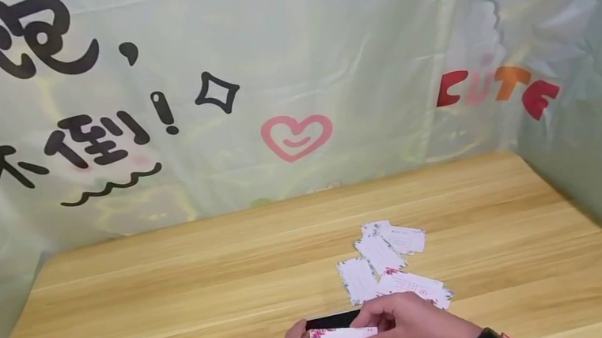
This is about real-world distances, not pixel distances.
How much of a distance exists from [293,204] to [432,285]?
32.4cm

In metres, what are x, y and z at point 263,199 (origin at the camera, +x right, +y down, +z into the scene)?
(-0.079, 0.071, 0.783)

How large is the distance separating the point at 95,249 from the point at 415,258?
638 mm

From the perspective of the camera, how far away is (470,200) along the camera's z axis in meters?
0.70

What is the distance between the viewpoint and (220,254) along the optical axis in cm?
69.0

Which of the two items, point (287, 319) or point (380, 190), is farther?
point (380, 190)

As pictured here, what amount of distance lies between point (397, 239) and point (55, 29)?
0.60 m

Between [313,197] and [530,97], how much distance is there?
0.46 meters

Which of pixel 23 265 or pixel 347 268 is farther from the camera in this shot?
pixel 23 265

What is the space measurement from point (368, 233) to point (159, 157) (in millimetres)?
398

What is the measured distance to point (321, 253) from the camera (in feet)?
2.11

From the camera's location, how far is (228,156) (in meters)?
0.68

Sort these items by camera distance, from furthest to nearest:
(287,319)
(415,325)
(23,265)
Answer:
(23,265) > (287,319) > (415,325)

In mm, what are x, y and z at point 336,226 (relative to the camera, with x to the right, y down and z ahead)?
(67, 120, 696)

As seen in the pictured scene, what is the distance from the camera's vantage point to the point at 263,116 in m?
0.62

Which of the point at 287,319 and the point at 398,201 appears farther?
the point at 398,201

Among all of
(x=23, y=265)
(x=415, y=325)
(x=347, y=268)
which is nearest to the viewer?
(x=415, y=325)

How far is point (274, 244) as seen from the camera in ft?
2.25

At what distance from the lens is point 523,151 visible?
29.63 inches

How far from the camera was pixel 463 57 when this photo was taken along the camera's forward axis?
625mm

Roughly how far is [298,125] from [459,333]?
40.9 cm

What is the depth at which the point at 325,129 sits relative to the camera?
0.66 metres

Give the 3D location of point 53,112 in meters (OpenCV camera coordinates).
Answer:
(-0.361, -0.091, 0.546)
